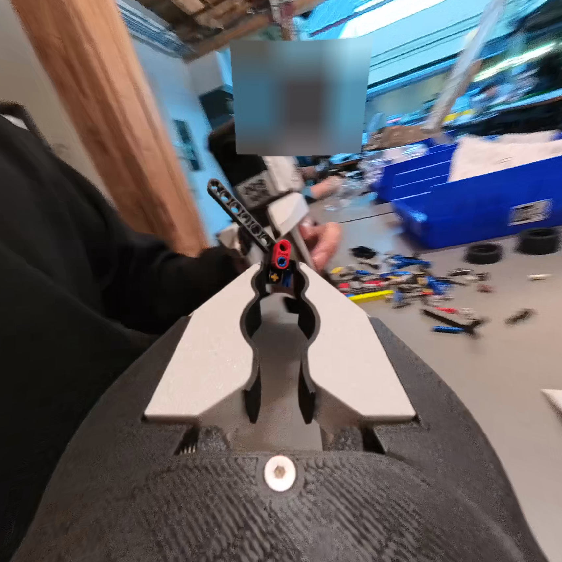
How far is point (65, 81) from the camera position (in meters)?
0.679

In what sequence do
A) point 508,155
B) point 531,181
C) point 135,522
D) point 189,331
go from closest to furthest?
point 135,522, point 189,331, point 531,181, point 508,155

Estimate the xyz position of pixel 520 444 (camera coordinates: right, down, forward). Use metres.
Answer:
(0.149, 0.102, 0.162)

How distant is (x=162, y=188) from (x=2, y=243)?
2.103 ft

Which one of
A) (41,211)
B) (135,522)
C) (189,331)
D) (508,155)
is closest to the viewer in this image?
(135,522)

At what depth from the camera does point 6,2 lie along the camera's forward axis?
2.387m

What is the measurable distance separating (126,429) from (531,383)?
26.3 centimetres

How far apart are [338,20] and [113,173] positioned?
6.116 m

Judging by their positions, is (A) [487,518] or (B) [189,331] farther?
(B) [189,331]

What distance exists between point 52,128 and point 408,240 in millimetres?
3566

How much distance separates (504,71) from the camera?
3.822 meters

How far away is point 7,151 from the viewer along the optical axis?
256 mm

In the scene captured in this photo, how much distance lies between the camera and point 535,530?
0.419 ft

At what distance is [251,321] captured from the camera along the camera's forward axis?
4.02 inches

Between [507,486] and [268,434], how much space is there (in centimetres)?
19.1

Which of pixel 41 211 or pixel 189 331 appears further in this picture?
pixel 41 211

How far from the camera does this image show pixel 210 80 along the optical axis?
4730mm

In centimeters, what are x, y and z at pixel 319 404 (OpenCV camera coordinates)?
(1.0, 3.3, 6.9)

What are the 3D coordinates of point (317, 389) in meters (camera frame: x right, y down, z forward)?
(0.010, 0.029, 0.069)

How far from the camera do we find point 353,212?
0.809m

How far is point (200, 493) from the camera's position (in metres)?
0.046

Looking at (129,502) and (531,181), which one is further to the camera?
(531,181)

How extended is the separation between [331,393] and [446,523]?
0.031 m
